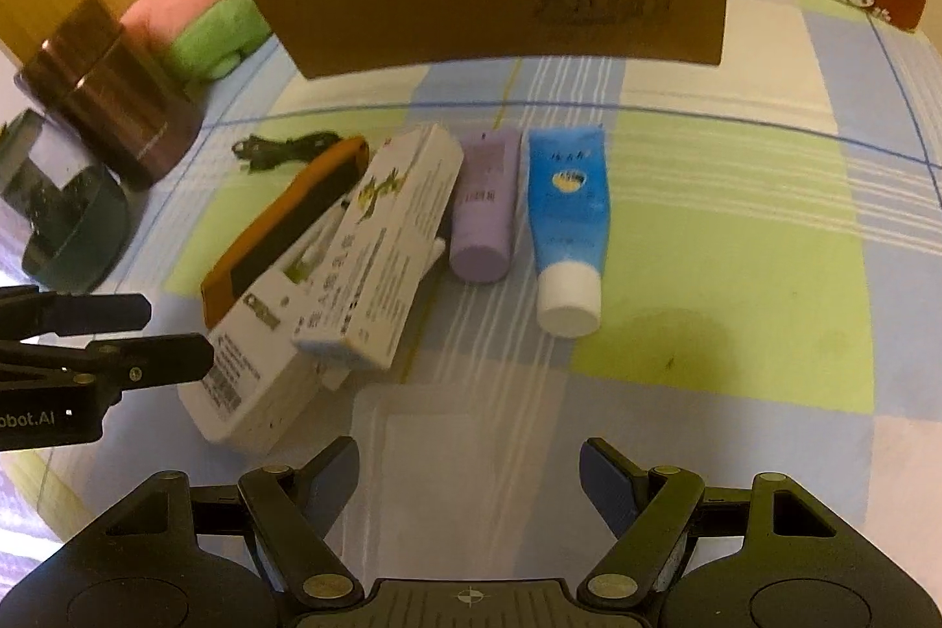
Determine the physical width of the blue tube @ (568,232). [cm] ~3.7 cm
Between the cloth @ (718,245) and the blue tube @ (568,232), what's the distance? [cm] ~7.8 cm
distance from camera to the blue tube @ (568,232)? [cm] ~21.6 cm
